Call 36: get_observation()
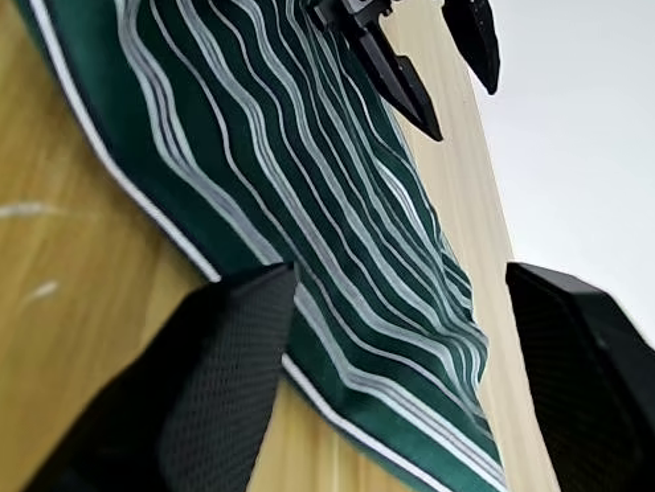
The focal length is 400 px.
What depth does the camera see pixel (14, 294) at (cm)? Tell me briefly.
Roughly 12.3 cm.
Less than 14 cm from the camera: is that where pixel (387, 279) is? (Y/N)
N
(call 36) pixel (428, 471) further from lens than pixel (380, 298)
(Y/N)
N
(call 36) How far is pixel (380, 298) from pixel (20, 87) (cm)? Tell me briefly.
My estimate is 18.6 cm.
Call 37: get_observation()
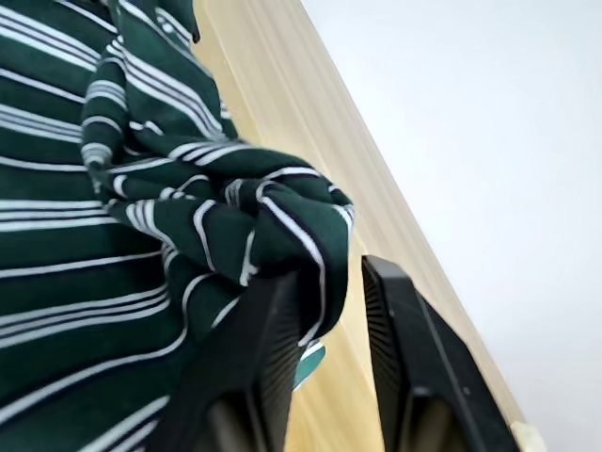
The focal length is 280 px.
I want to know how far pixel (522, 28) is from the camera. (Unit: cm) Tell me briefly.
Approximately 48.8 cm.
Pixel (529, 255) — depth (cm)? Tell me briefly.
Pixel (529, 255) sits about 53.8 cm away.
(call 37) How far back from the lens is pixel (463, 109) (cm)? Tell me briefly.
I'd estimate 55.6 cm.
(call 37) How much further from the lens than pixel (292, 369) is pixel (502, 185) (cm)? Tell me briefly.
My estimate is 46.8 cm.
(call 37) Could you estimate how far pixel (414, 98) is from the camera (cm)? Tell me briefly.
The camera is 59.6 cm from pixel (414, 98).
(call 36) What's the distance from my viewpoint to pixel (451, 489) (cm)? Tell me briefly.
20.0 cm from the camera.
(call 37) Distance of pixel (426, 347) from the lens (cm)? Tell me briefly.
Pixel (426, 347) sits about 6.1 cm away.
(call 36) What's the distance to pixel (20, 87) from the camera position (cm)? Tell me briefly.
That's 14.3 cm.
